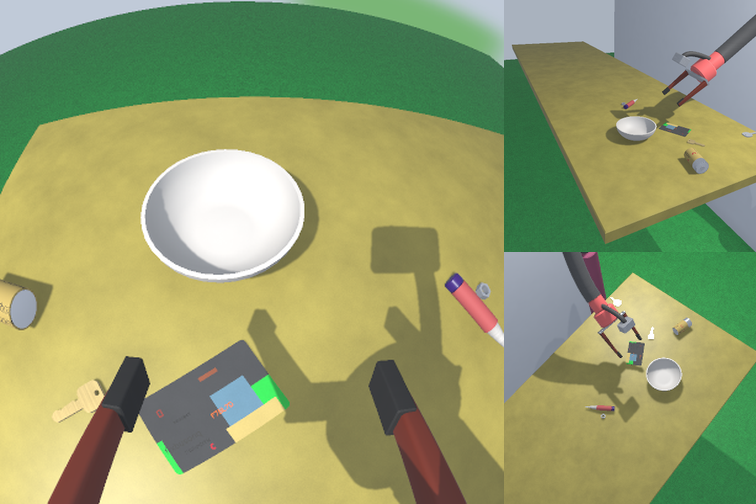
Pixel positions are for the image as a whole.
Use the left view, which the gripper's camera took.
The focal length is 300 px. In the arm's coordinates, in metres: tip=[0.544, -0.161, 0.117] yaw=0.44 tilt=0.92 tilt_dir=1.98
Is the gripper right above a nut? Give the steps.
Nut: at (485, 290)
Where the gripper would land, going straight down: (253, 391)
Offset right in the picture ≈ 0.205 m
Offset up in the picture ≈ 0.070 m
Picture right, in the arm's axes = (cos(yaw), sin(yaw)) = (cos(0.44), sin(0.44)) = (0.905, 0.426)
Picture up, in the arm's axes = (-sin(yaw), cos(yaw)) = (-0.426, 0.905)
Move = offset right * picture right + offset up * picture up = 0.205 * (0.905, 0.426) + 0.070 * (-0.426, 0.905) = (0.156, 0.151) m
Goal = tip + move = (0.544, -0.161) + (0.156, 0.151) = (0.700, -0.010) m
Length of the move = sqrt(0.156^2 + 0.151^2) = 0.217 m
Lined up (within 0.02 m)? 0.217 >= 0.02, so no
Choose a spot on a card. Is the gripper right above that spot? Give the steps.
Card: at (212, 407)
Where the gripper would land, going straight down: (253, 391)
Offset right in the picture ≈ -0.025 m
Offset up in the picture ≈ -0.011 m
Picture right, in the arm's axes = (cos(yaw), sin(yaw)) = (cos(0.44), sin(0.44)) = (0.905, 0.426)
Picture up, in the arm's axes = (-sin(yaw), cos(yaw)) = (-0.426, 0.905)
Move = offset right * picture right + offset up * picture up = -0.025 * (0.905, 0.426) + (-0.011) * (-0.426, 0.905) = (-0.018, -0.021) m
Goal = tip + move = (0.544, -0.161) + (-0.018, -0.021) = (0.526, -0.182) m
Length of the move = sqrt((-0.018)^2 + (-0.021)^2) = 0.028 m
Lined up (within 0.02 m)? 0.028 >= 0.02, so no
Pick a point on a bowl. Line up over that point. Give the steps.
Bowl: at (222, 216)
Where the gripper would land, going straight down: (253, 391)
Offset right in the picture ≈ -0.028 m
Offset up in the picture ≈ 0.130 m
Picture right, in the arm's axes = (cos(yaw), sin(yaw)) = (cos(0.44), sin(0.44)) = (0.905, 0.426)
Picture up, in the arm's axes = (-sin(yaw), cos(yaw)) = (-0.426, 0.905)
Move = offset right * picture right + offset up * picture up = -0.028 * (0.905, 0.426) + 0.130 * (-0.426, 0.905) = (-0.081, 0.106) m
Goal = tip + move = (0.544, -0.161) + (-0.081, 0.106) = (0.463, -0.055) m
Length of the move = sqrt((-0.081)^2 + 0.106^2) = 0.133 m
Lined up before moving (within 0.02 m)? 0.133 >= 0.02, so no
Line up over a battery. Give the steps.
Battery: at (3, 301)
Where the gripper would land, going straight down: (253, 391)
Offset right in the picture ≈ -0.183 m
Offset up in the picture ≈ 0.035 m
Picture right, in the arm's axes = (cos(yaw), sin(yaw)) = (cos(0.44), sin(0.44)) = (0.905, 0.426)
Picture up, in the arm's axes = (-sin(yaw), cos(yaw)) = (-0.426, 0.905)
Move = offset right * picture right + offset up * picture up = -0.183 * (0.905, 0.426) + 0.035 * (-0.426, 0.905) = (-0.181, -0.046) m
Goal = tip + move = (0.544, -0.161) + (-0.181, -0.046) = (0.363, -0.207) m
Length of the move = sqrt((-0.181)^2 + (-0.046)^2) = 0.187 m
Lined up before moving (within 0.02 m)? 0.187 >= 0.02, so no
